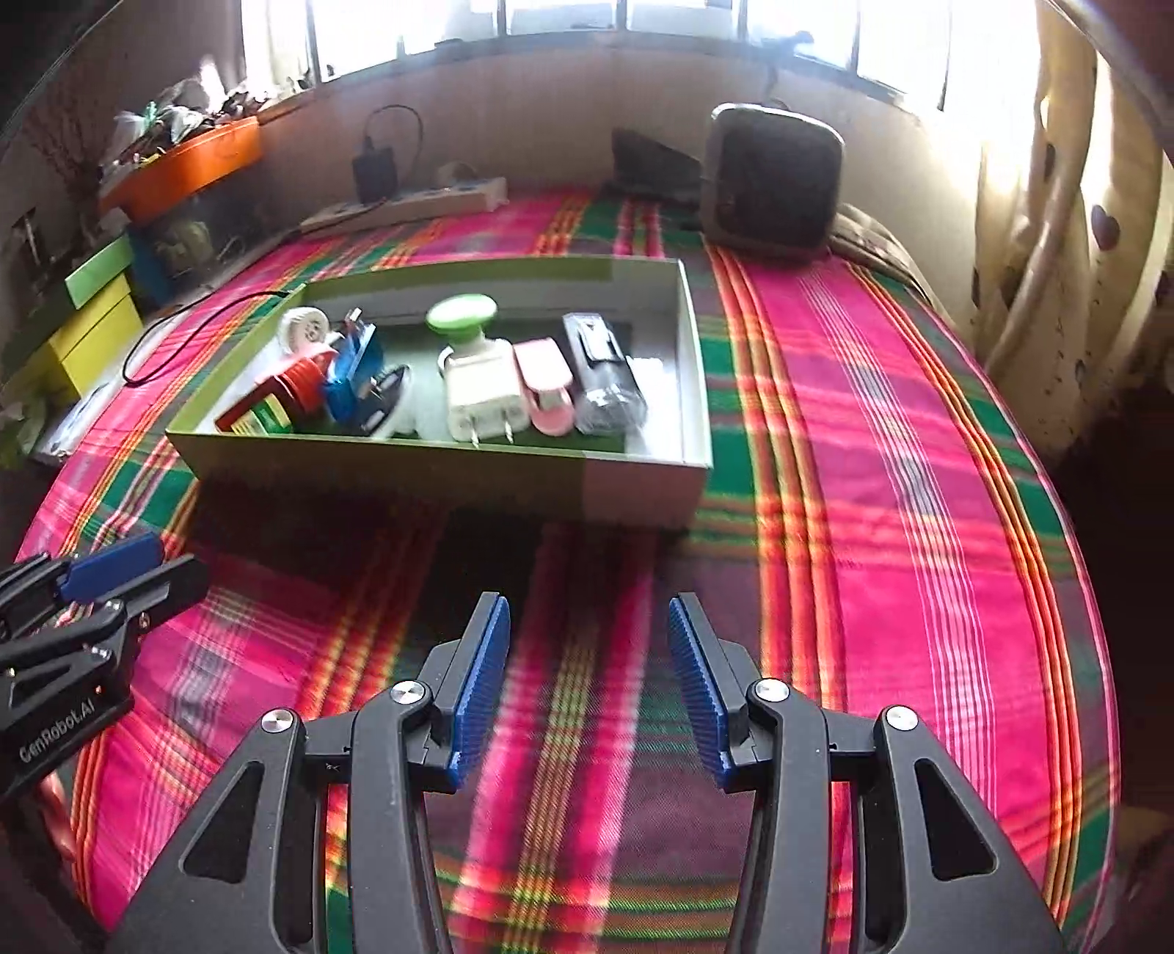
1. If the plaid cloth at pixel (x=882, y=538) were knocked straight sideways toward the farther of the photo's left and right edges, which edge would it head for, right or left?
left
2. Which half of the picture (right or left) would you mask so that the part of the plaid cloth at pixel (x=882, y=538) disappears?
right
